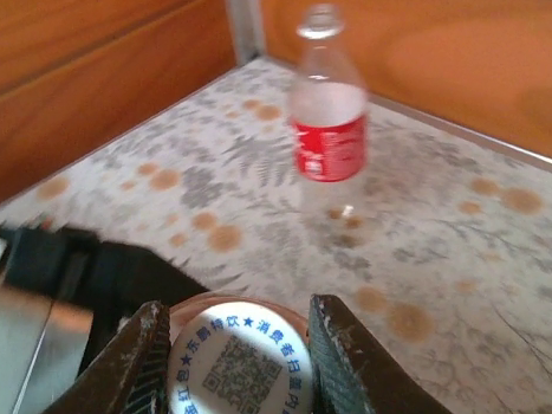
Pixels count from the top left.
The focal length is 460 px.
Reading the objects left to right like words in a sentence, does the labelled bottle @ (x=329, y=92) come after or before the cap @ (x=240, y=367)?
after

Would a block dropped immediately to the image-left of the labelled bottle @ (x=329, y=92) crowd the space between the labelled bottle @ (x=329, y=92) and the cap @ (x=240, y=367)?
yes

